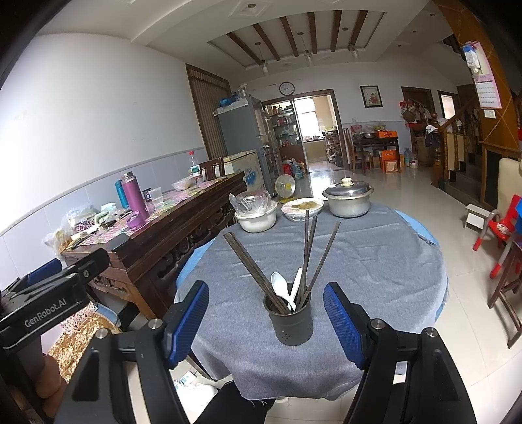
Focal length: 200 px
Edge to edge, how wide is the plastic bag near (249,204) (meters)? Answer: 0.105
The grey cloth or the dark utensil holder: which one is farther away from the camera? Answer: grey cloth
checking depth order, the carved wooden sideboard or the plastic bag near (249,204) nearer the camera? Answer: carved wooden sideboard
